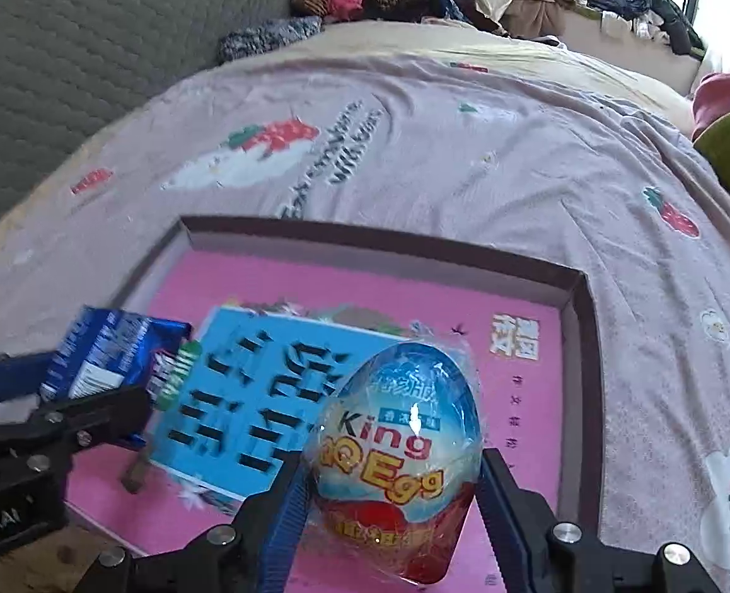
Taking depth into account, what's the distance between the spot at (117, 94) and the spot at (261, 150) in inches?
24.8

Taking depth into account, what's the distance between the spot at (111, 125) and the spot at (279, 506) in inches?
33.7

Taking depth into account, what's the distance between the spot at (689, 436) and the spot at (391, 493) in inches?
8.1

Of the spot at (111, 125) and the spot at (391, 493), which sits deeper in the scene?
spot at (111, 125)

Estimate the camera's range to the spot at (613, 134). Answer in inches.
16.5

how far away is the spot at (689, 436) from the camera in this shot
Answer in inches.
6.3

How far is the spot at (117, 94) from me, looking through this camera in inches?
26.5

